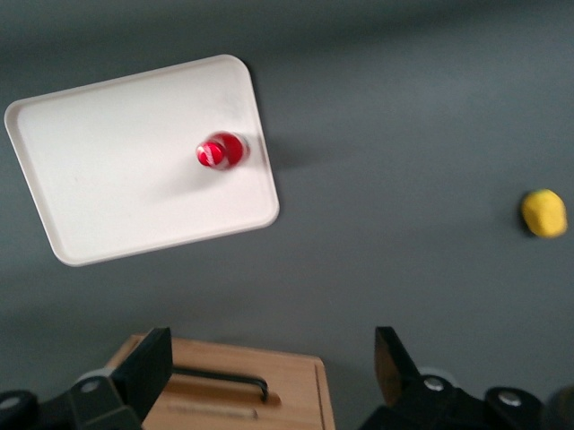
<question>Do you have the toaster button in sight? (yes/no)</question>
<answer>No</answer>
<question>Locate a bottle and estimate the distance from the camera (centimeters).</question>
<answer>x=220, y=150, 36.3 cm</answer>
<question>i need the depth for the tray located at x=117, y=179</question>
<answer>Around 54.3 cm</answer>
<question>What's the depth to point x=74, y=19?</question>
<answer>Around 49.3 cm</answer>
